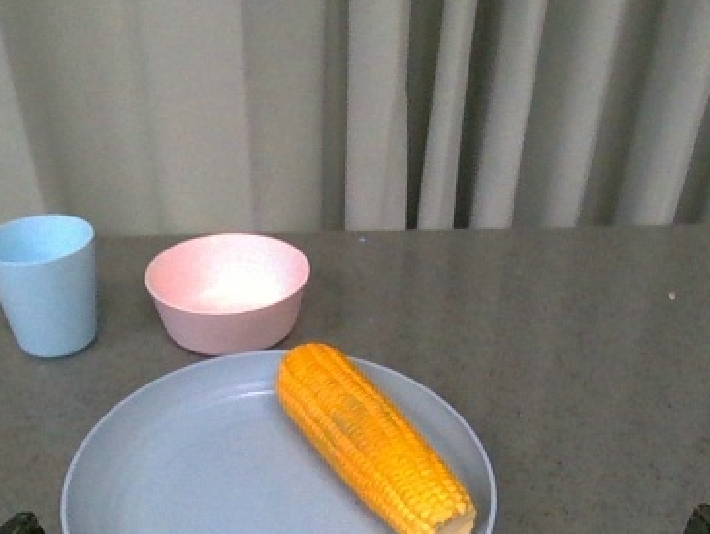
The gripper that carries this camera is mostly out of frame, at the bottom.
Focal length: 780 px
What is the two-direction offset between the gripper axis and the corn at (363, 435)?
26 mm right and 173 mm down

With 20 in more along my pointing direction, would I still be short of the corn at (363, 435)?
no

